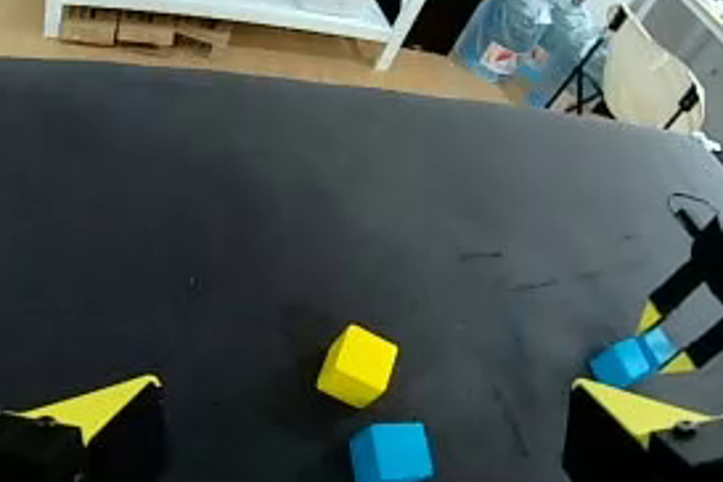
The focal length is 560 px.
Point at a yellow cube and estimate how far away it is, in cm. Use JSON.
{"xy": [353, 377], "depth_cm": 27.1}
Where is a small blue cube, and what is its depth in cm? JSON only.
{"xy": [387, 451], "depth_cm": 25.0}
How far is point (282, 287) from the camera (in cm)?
32.6
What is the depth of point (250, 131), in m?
0.402
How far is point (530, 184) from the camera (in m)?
0.513
